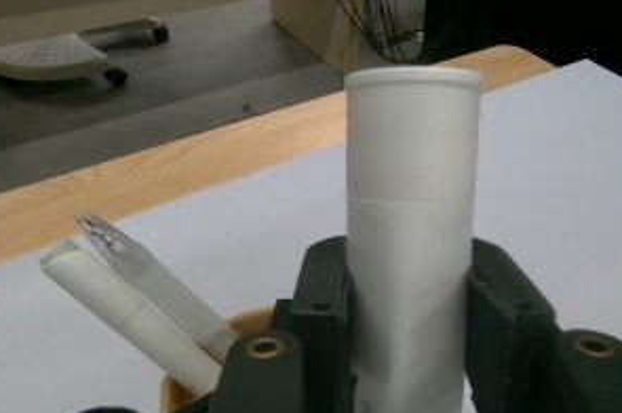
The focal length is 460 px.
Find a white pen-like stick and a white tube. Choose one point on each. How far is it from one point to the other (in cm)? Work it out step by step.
White pen-like stick: pixel (133, 262), depth ≈ 13.8 cm
White tube: pixel (74, 268), depth ≈ 12.5 cm
Gap across the image ≈ 1.0 cm
Depth gap = 13.8 - 12.5 = 1.3 cm
Distance = sqrt(gap across the image^2 + depth gap^2) = sqrt(1.0^2 + 1.3^2) = 1.6 cm
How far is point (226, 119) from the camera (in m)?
1.46
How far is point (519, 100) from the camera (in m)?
0.43
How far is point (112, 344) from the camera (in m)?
0.24
